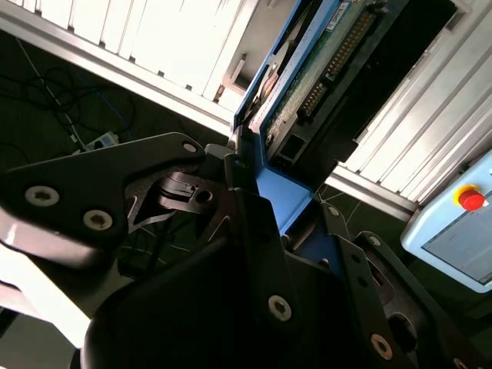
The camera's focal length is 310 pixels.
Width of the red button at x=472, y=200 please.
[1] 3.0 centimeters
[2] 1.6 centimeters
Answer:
1
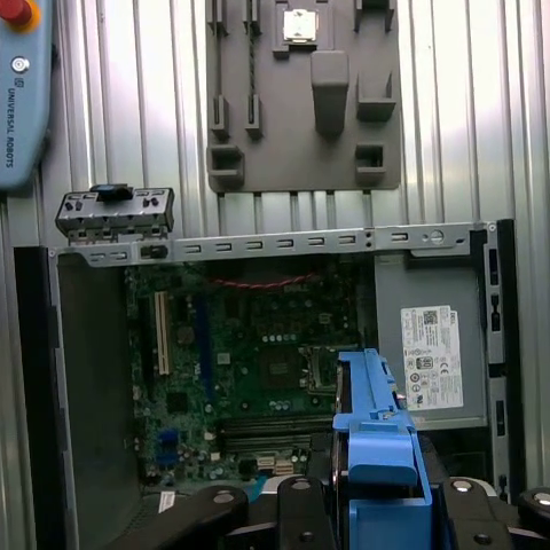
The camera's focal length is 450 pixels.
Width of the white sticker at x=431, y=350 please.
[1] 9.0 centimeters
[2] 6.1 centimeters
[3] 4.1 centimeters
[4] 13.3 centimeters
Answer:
3
